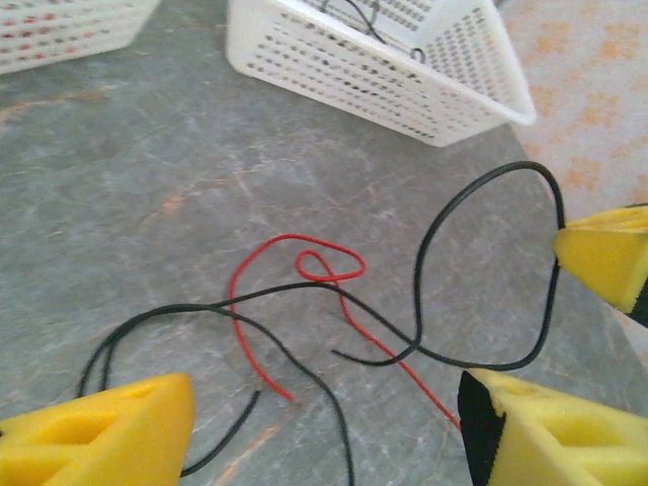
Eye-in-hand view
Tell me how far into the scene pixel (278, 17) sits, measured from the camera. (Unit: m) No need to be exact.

Roughly 0.29 meters.

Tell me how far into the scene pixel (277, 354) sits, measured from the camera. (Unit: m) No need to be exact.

Roughly 0.28 meters.

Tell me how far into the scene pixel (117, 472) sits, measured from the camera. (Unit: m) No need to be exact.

Roughly 0.06 meters.

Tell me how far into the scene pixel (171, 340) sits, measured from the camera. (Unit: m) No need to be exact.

Roughly 0.25 meters.

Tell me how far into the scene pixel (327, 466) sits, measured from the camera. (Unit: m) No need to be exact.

Roughly 0.26 meters.

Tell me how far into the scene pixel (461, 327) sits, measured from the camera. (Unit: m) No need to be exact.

Roughly 0.38 meters.

